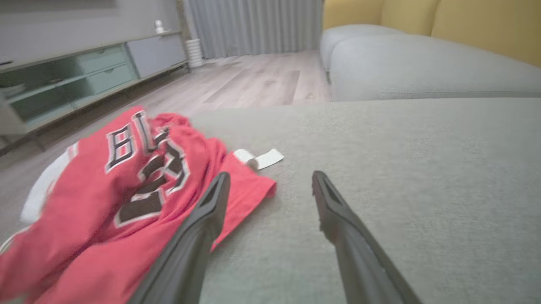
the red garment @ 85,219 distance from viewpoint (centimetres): 16
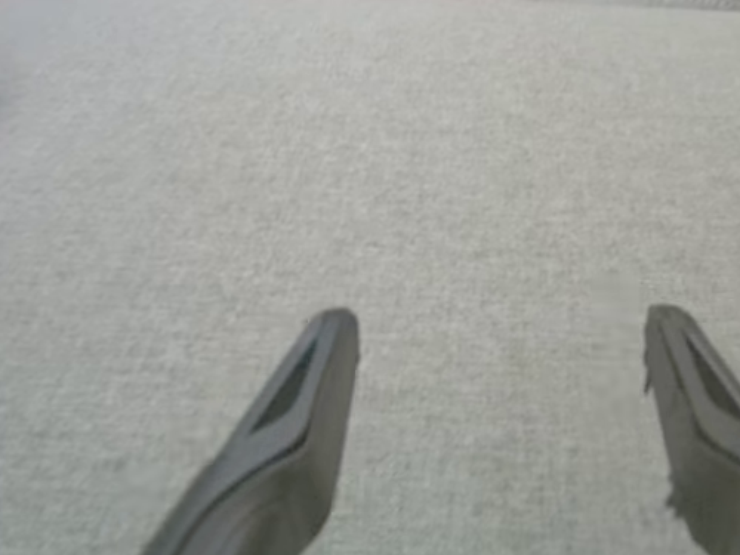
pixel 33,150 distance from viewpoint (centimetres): 27
